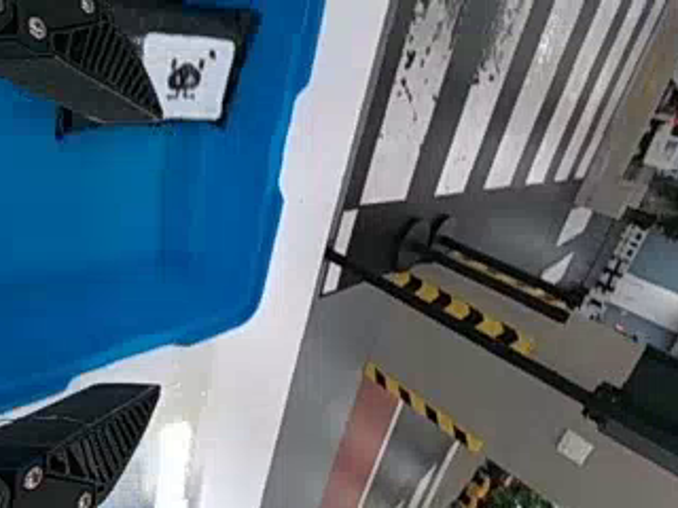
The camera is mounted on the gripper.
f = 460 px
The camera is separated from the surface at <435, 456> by 20.0 feet.
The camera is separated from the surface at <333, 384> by 8.8 feet.
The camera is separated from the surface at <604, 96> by 15.6 feet.
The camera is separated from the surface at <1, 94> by 0.8 feet.
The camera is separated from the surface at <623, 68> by 16.0 feet.
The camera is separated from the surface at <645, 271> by 38.3 feet.
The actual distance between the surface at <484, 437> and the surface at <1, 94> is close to 8.7 feet.
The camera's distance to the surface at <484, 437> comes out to 8.1 feet.
